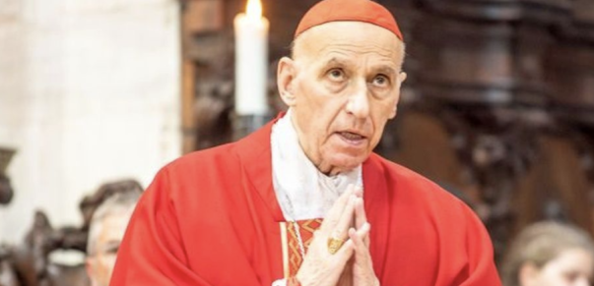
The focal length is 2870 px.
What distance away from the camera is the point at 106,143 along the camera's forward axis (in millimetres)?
9332

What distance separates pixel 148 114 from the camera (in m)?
9.13

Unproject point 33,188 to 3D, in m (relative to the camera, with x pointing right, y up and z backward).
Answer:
(-0.88, -0.15, -9.51)

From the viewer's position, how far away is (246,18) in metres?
6.75

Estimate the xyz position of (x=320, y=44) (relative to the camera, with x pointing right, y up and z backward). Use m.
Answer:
(0.04, 0.18, -5.26)

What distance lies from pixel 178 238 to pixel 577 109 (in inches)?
233

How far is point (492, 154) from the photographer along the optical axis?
397 inches

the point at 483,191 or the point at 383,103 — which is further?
the point at 483,191

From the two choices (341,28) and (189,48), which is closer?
(341,28)

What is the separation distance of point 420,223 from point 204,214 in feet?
1.57

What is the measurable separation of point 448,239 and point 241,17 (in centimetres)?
162

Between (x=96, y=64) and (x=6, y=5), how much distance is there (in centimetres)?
48

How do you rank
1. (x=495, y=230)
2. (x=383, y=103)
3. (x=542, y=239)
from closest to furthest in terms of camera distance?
(x=383, y=103) → (x=542, y=239) → (x=495, y=230)

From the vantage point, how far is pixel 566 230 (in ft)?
28.3

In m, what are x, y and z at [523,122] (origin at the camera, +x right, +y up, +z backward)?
(0.80, 0.07, -10.08)

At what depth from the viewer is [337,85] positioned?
5206 millimetres

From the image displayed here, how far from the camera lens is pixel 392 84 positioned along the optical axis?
5.27 meters

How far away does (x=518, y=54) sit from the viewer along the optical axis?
1022 centimetres

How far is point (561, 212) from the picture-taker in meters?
10.8

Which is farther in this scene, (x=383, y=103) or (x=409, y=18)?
(x=409, y=18)

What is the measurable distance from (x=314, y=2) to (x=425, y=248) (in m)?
3.51

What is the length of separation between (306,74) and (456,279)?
0.52m

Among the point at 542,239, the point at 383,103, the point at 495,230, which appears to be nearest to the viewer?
the point at 383,103
